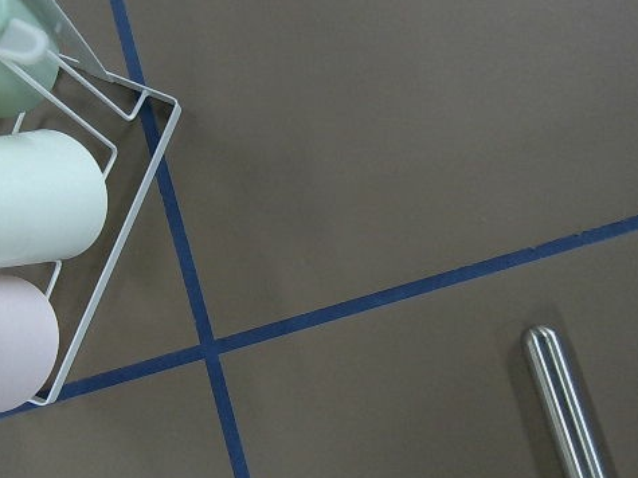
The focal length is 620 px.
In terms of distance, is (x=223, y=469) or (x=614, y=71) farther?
(x=614, y=71)

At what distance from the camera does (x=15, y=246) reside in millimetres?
298

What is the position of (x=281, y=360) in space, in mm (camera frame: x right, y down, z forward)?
(-26, 83, 425)

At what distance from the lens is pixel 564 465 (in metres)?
0.41

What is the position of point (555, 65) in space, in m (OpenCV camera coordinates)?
(0.172, -0.127, 0.462)

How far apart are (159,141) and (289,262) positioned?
5.06 inches

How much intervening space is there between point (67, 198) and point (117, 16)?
0.661ft

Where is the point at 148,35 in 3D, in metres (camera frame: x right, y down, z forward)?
(-0.126, -0.151, 0.459)

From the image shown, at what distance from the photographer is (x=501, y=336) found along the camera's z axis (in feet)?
1.42

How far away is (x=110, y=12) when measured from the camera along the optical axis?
461 millimetres

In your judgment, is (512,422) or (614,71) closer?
(512,422)

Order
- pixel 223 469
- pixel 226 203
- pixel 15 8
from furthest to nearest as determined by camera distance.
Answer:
pixel 226 203, pixel 223 469, pixel 15 8

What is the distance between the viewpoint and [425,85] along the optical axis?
0.46 m

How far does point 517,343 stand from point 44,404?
1.062 ft

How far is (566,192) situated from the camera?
0.45 metres

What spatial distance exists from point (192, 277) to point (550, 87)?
290 mm

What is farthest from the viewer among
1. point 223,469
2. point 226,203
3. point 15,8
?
point 226,203

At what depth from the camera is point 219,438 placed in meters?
0.42

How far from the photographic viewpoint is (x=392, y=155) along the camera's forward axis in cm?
44.9

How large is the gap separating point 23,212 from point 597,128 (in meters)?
0.38

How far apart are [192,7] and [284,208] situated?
0.17 meters

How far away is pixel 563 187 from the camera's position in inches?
17.64

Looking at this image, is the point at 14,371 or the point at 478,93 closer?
the point at 14,371
